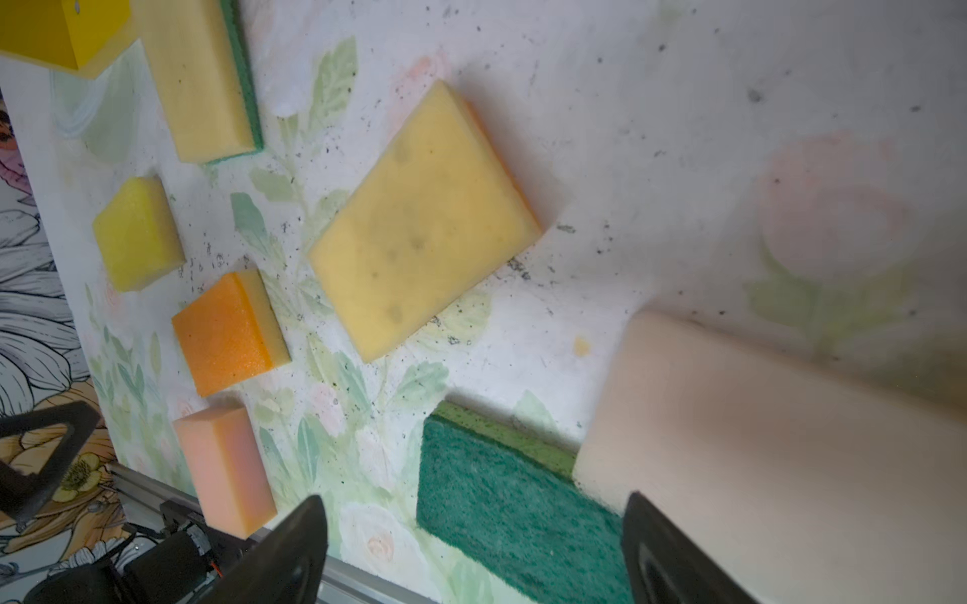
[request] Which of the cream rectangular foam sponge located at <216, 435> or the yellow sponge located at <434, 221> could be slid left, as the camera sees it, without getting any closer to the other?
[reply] the cream rectangular foam sponge
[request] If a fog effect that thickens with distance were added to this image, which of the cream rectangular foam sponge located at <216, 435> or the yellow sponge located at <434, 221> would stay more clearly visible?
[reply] the yellow sponge
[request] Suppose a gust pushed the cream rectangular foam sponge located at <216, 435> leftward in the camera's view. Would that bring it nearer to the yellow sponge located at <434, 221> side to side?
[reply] no
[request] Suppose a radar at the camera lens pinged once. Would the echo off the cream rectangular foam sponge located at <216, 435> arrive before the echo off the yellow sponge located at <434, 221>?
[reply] no
